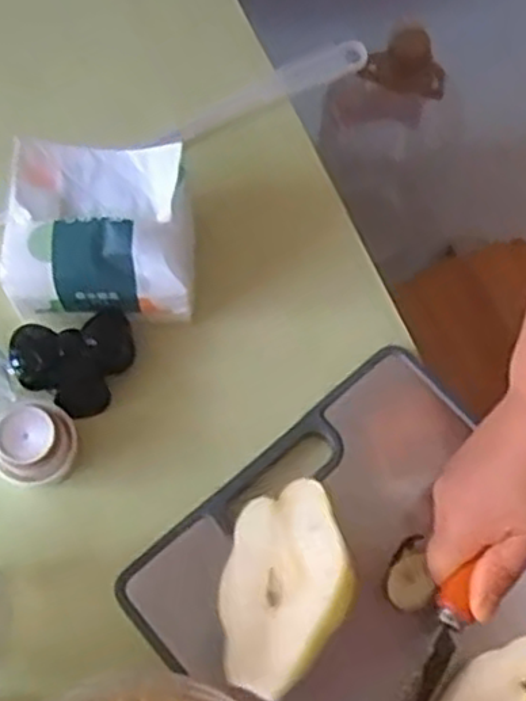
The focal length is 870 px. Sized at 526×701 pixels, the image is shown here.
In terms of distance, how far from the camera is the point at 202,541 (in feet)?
1.77

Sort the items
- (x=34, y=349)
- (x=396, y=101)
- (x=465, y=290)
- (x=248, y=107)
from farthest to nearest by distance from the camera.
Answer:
(x=396, y=101), (x=465, y=290), (x=248, y=107), (x=34, y=349)

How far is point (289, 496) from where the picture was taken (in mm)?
518

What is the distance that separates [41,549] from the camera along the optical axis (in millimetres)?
541

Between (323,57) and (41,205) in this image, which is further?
(323,57)

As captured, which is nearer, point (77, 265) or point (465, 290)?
point (77, 265)

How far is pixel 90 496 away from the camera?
1.836ft

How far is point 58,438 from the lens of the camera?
0.53m

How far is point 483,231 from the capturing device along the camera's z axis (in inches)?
46.23

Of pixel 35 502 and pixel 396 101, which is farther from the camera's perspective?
pixel 396 101

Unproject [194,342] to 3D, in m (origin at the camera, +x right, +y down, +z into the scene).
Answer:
(-0.047, -0.005, 0.593)

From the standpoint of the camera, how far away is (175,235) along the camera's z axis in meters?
0.55

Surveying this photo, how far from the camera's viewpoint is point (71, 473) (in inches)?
22.06

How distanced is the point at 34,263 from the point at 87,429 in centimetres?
11.2

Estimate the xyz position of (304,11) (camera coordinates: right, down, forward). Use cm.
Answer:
(6.4, -52.6, 135.7)

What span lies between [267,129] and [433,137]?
571 mm

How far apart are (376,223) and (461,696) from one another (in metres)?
0.81

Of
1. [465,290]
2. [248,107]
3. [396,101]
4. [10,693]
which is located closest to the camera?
[10,693]

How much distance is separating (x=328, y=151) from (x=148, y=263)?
670mm

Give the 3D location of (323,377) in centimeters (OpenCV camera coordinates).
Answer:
(4.1, 1.9, 59.7)

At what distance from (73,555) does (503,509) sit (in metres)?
0.26

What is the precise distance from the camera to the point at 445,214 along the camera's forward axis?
1.18 meters

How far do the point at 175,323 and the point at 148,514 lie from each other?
128 millimetres
